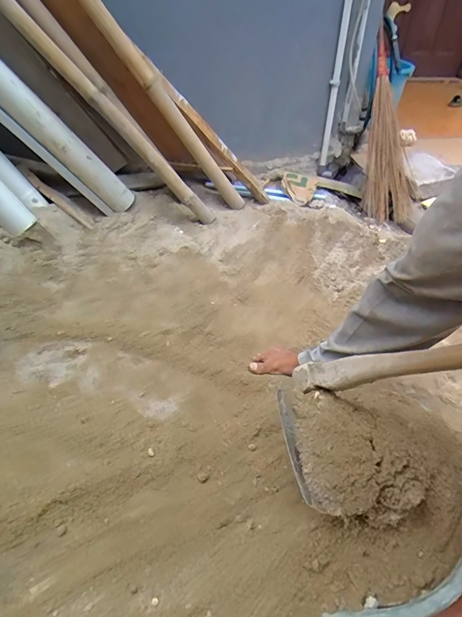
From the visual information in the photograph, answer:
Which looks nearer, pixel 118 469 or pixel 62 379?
pixel 118 469

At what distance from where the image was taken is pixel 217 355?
1035 mm

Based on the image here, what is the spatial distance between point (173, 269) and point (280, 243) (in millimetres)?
426

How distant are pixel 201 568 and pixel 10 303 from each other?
0.90 meters

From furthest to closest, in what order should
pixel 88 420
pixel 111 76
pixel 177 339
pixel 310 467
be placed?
pixel 111 76 > pixel 177 339 > pixel 88 420 > pixel 310 467

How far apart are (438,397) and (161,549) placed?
76.5 centimetres

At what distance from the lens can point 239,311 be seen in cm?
117.1

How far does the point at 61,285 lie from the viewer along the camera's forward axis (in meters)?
1.20

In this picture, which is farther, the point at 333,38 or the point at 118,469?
the point at 333,38

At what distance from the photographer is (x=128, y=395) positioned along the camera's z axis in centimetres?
93.4

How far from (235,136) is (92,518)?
141.0 cm

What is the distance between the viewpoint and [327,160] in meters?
1.71

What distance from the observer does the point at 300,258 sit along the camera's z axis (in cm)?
138.0

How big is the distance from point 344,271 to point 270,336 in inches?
17.22

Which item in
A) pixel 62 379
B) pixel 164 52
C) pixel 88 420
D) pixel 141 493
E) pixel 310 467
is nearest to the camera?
pixel 310 467

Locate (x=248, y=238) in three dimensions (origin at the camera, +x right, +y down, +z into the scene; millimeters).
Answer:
(69, -271, 1449)

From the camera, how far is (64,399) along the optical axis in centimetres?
89.9

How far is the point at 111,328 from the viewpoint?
1.08 metres

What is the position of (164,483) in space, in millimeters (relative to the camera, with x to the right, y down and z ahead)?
(-139, 368, 788)

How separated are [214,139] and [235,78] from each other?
0.915 feet

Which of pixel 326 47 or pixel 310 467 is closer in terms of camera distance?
pixel 310 467

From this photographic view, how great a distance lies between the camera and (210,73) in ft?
4.88

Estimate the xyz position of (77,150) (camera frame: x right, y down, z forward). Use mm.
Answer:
(-531, -546, 1295)
